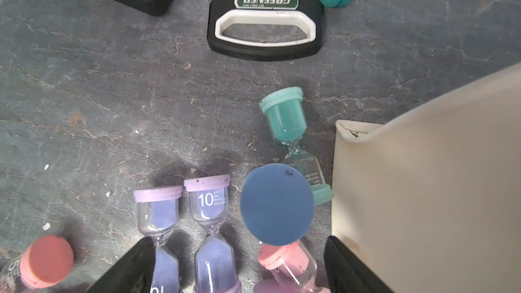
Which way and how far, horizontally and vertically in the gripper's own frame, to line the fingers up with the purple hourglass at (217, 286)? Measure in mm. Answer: Move 20 millimetres to the left and 94 millimetres down.
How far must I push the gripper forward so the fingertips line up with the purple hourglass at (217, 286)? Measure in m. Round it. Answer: Around 0.04 metres to go.
